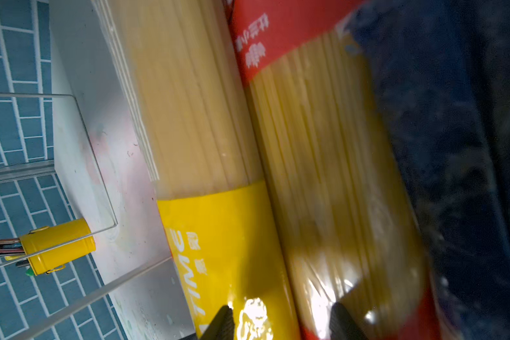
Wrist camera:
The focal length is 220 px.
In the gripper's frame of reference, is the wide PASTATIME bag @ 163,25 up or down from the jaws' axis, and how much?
Up by 10.2 cm.
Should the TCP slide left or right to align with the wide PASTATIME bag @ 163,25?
Left.
